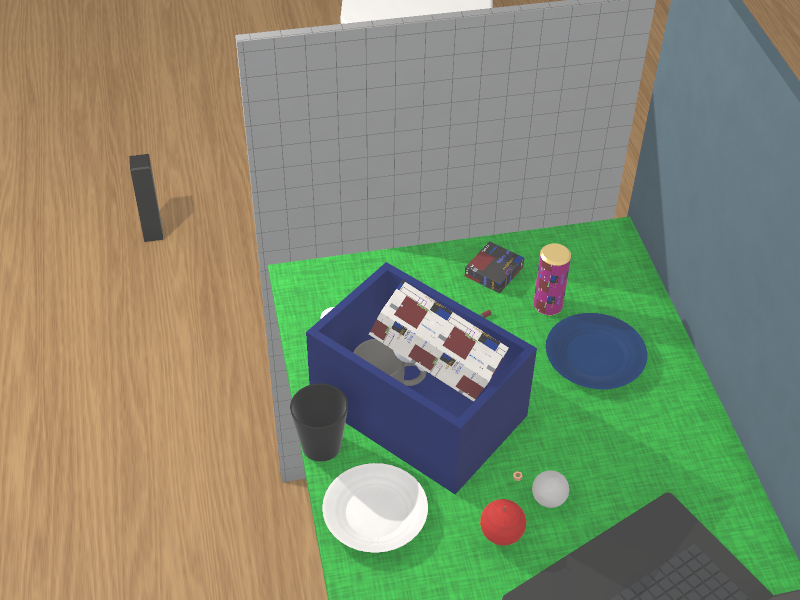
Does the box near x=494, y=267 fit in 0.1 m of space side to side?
yes
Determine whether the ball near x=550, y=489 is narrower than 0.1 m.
yes
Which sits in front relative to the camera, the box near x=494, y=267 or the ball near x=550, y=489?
the ball
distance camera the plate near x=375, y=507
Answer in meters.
1.86 m
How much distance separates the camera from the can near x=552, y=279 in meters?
2.08 m
